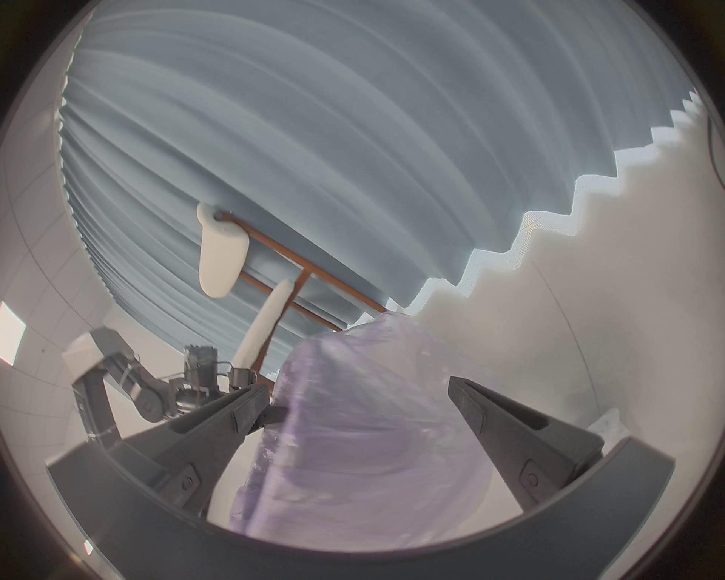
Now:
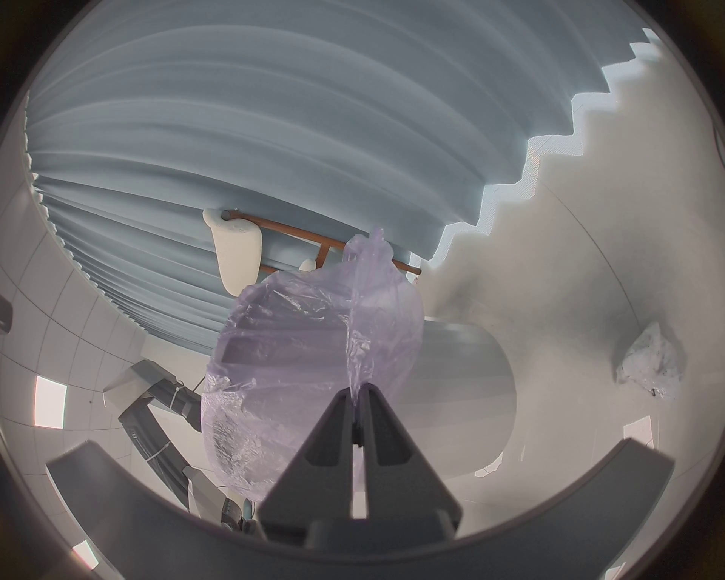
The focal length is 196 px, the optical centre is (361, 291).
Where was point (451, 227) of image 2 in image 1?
[432, 281]
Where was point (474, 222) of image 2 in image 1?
[455, 282]
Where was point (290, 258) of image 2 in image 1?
[271, 273]
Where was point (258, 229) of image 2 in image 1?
[246, 237]
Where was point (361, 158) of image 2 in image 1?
[361, 198]
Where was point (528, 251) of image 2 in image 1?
[501, 320]
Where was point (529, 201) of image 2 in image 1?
[512, 272]
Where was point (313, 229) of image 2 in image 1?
[300, 251]
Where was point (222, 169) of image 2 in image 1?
[228, 170]
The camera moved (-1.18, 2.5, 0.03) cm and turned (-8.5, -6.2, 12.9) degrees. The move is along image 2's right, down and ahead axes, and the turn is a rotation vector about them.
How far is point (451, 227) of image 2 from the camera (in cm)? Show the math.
In image 1: (432, 281)
Lens distortion: too large to triangulate
Depth by eye ≈ 63.9 cm
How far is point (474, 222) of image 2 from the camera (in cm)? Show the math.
In image 1: (455, 282)
Lens distortion: too large to triangulate
Depth by eye ≈ 51.3 cm
